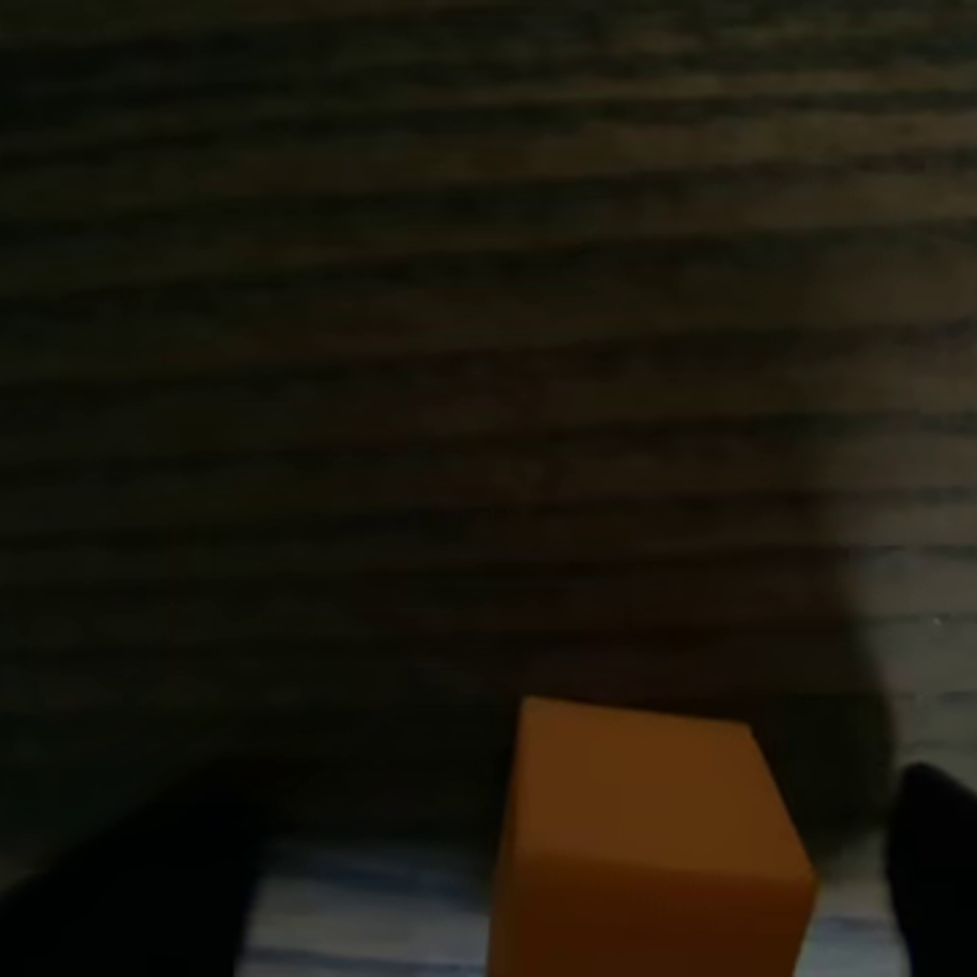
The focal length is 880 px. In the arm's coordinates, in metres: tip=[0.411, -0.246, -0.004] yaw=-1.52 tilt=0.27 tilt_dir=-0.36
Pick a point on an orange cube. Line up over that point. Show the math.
Orange cube: pixel (655, 877)
Going straight down, the gripper lands at: (561, 792)
Error right in the picture ≈ 0.007 m
Error up in the picture ≈ 0.011 m, ignoring height (the point only appears below the landing spot because of the viewpoint)
Picture right, in the arm's axes = (cos(yaw), sin(yaw)) = (cos(-1.52), sin(-1.52)) = (0.051, -0.999)
Picture up, in the arm's axes = (-sin(yaw), cos(yaw)) = (0.999, 0.051)
Move = error right * picture right + error up * picture up = 0.007 * (0.051, -0.999) + 0.011 * (0.999, 0.051) = (0.011, -0.006) m
Goal = tip + move = (0.411, -0.246) + (0.011, -0.006) = (0.422, -0.252) m
Distance to move = sqrt(0.011^2 + (-0.006)^2) = 0.013 m
Lined up already (within 0.02 m)? 0.013 < 0.02, so yes
